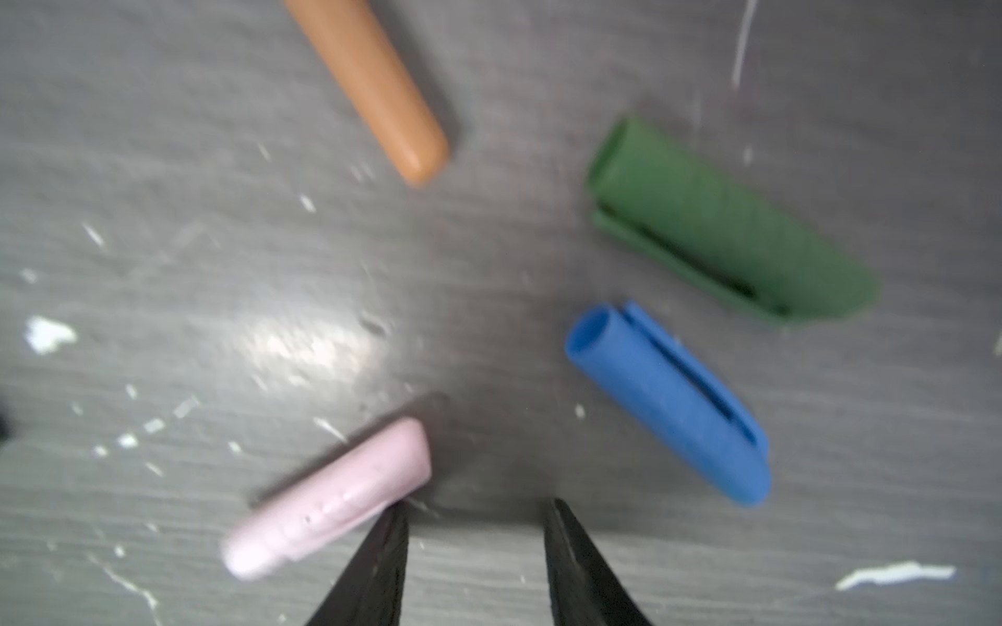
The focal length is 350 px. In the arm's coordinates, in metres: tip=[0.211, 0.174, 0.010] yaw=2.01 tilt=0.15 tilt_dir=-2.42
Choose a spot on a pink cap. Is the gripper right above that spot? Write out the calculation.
Pink cap: pixel (330, 498)
Going straight down, the gripper lands at: (474, 511)
Gap right in the image ≈ -0.034 m
Gap up in the image ≈ 0.012 m
Image right, in the arm's axes = (cos(yaw), sin(yaw)) = (cos(2.01), sin(2.01)) = (-0.425, 0.905)
Image up, in the arm's axes = (-sin(yaw), cos(yaw)) = (-0.905, -0.425)
Move = gap right × image right + gap up × image up = -0.034 × (-0.425, 0.905) + 0.012 × (-0.905, -0.425) = (0.004, -0.036) m
Goal = tip + move = (0.211, 0.174) + (0.004, -0.036) = (0.215, 0.138) m
Distance to move = √(0.004² + (-0.036)²) = 0.036 m
Lined up (within 0.02 m)? 0.036 ≥ 0.02, so no
